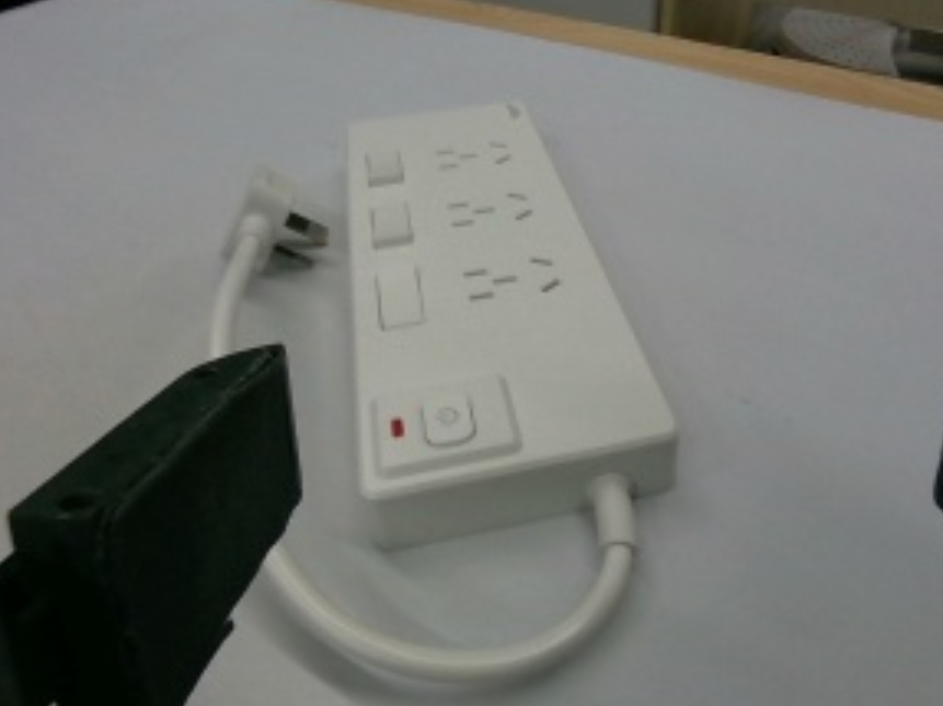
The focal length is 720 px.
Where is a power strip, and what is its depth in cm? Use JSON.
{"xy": [510, 398], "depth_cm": 20.1}
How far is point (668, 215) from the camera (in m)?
0.31
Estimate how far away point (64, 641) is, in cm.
6.1
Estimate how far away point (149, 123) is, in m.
0.40
